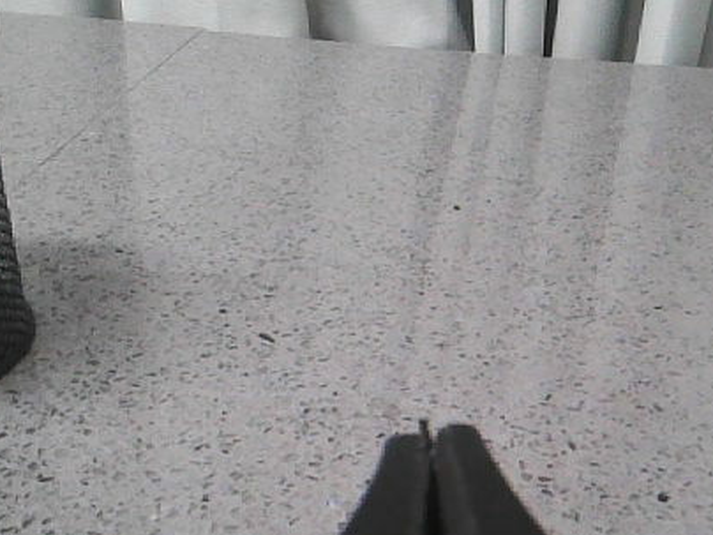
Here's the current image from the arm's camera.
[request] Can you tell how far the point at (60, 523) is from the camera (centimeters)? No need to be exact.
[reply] Roughly 21 centimeters from the viewpoint.
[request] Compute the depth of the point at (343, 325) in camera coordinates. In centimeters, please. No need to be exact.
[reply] Close to 28 centimeters.
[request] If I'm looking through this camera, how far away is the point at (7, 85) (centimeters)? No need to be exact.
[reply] Around 48 centimeters.
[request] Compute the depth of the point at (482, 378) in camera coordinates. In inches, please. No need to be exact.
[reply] Approximately 10 inches.
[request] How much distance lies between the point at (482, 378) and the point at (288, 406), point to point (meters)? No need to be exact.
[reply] 0.06 meters or so.
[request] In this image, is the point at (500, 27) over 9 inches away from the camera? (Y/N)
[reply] Y
